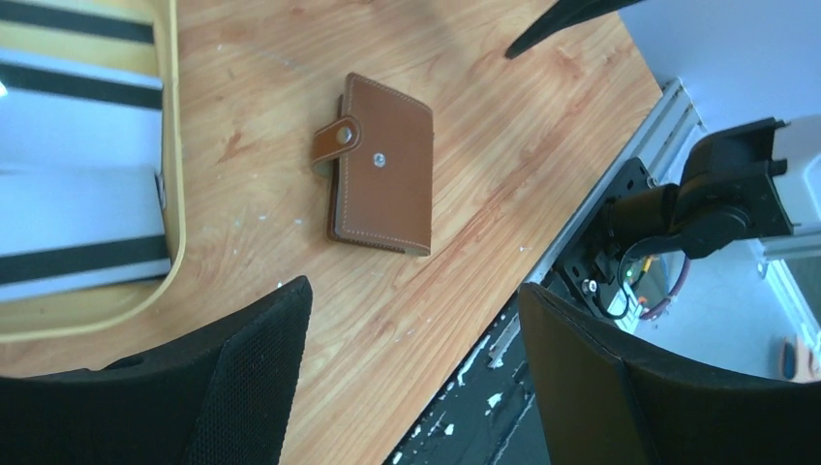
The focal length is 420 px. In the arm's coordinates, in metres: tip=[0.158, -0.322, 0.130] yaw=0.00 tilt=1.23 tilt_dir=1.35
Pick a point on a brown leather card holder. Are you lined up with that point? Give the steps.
Brown leather card holder: at (372, 154)
Where the gripper would land, going straight down: (313, 317)
Error right in the picture ≈ 0.017 m
Error up in the picture ≈ 0.097 m
Picture right, in the arm's axes = (cos(yaw), sin(yaw)) = (cos(0.00), sin(0.00)) = (1.000, 0.000)
Picture up, in the arm's axes = (-sin(yaw), cos(yaw)) = (0.000, 1.000)
Move = error right · picture right + error up · picture up = 0.017 · (1.000, 0.000) + 0.097 · (0.000, 1.000) = (0.017, 0.097) m
New position = tip + move = (0.158, -0.322) + (0.017, 0.097) = (0.175, -0.225) m
Distance to move = √(0.017² + 0.097²) = 0.098 m
Lined up (within 0.02 m)? 0.098 ≥ 0.02, so no
